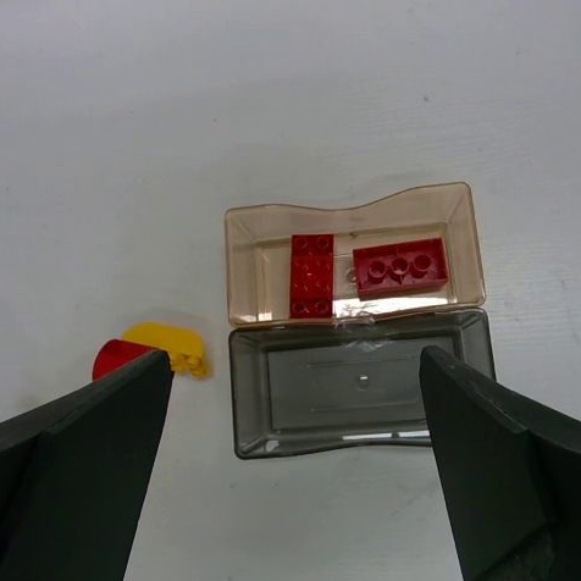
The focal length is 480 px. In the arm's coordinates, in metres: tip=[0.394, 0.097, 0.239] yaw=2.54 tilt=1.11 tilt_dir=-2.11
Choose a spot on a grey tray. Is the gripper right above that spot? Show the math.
Grey tray: at (285, 415)
Going straight down, the gripper lands at: (343, 389)
Offset right in the image ≈ -0.044 m
Offset up in the image ≈ -0.018 m
Image right, in the arm's axes = (cos(yaw), sin(yaw)) = (cos(2.54), sin(2.54)) = (-0.824, 0.566)
Image up, in the arm's axes = (-sin(yaw), cos(yaw)) = (-0.566, -0.824)
Move = offset right × image right + offset up × image up = -0.044 × (-0.824, 0.566) + (-0.018) × (-0.566, -0.824) = (0.046, -0.010) m
New position = tip + move = (0.394, 0.097) + (0.046, -0.010) = (0.440, 0.087) m
Length of the move = √(0.046² + (-0.010)²) = 0.047 m
Lined up (within 0.02 m)? 0.047 ≥ 0.02, so no
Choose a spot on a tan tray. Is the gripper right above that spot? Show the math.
Tan tray: at (464, 232)
Going straight down, the gripper lands at: (343, 389)
Offset right in the image ≈ 0.086 m
Offset up in the image ≈ 0.096 m
Image right, in the arm's axes = (cos(yaw), sin(yaw)) = (cos(2.54), sin(2.54)) = (-0.824, 0.566)
Image up, in the arm's axes = (-sin(yaw), cos(yaw)) = (-0.566, -0.824)
Move = offset right × image right + offset up × image up = 0.086 × (-0.824, 0.566) + 0.096 × (-0.566, -0.824) = (-0.125, -0.030) m
New position = tip + move = (0.394, 0.097) + (-0.125, -0.030) = (0.269, 0.067) m
Length of the move = √((-0.125)² + (-0.030)²) = 0.129 m
Lined up (within 0.02 m)? 0.129 ≥ 0.02, so no
